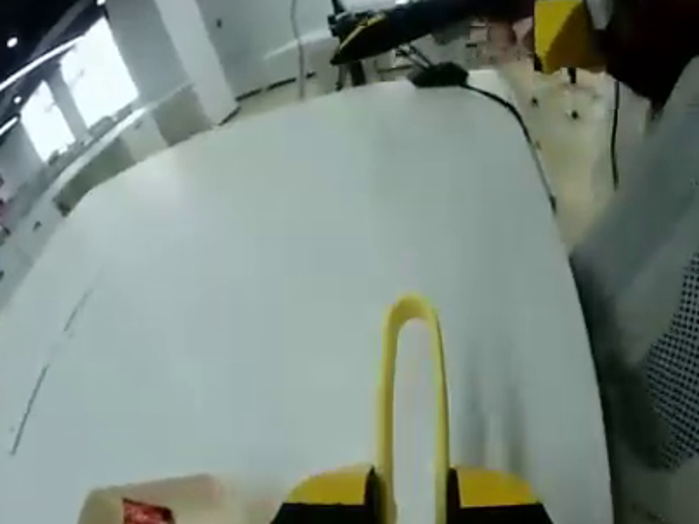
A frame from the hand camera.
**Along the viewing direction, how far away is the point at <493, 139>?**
14.5 inches.

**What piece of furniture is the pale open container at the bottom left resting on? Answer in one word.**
Table

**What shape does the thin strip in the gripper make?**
A narrow upside-down U

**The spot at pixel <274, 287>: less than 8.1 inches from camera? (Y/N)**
N.

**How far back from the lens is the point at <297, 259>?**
12.1 inches.

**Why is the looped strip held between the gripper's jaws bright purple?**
The looped strip isn't purple; it's yellow.

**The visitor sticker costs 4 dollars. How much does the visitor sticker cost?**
The visitor sticker costs 4 dollars.

